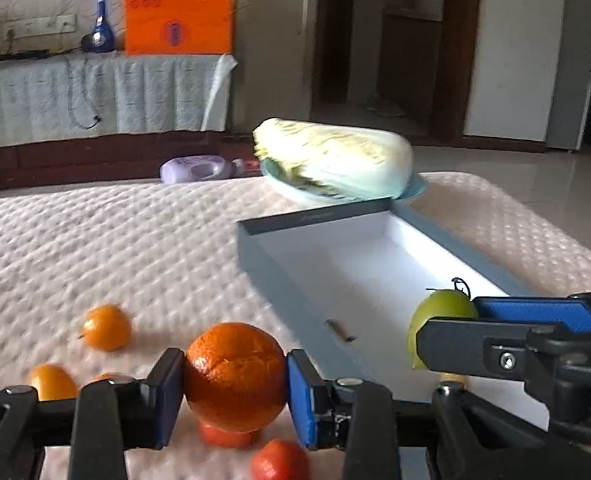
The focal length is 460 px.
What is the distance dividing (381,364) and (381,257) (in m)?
0.153

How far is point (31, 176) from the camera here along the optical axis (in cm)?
163.5

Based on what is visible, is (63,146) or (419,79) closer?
(63,146)

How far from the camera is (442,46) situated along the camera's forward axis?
8.699 feet

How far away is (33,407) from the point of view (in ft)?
0.264

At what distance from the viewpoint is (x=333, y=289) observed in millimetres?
388

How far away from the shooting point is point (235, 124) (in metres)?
2.214

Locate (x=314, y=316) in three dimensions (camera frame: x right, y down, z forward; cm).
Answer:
(1.3, 4.9, 29.5)

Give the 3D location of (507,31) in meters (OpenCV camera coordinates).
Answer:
(1.350, -1.282, 2.457)

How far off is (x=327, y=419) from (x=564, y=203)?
2.550 meters

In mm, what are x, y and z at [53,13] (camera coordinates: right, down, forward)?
(-1060, -1045, 1713)

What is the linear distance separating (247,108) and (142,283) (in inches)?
76.64

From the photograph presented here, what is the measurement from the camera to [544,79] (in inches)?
106.70

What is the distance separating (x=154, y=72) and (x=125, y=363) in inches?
61.55

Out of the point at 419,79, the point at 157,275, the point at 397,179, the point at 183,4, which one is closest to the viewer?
the point at 157,275

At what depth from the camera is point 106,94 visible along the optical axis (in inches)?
62.93

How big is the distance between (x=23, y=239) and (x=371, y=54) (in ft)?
11.555

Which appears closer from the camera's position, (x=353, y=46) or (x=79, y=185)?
(x=79, y=185)

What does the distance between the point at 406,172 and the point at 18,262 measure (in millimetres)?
439

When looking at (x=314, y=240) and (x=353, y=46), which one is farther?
(x=353, y=46)

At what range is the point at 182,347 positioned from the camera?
0.314 metres

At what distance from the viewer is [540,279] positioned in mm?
441

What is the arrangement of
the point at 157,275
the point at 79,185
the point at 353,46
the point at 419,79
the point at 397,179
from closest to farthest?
1. the point at 157,275
2. the point at 397,179
3. the point at 79,185
4. the point at 419,79
5. the point at 353,46
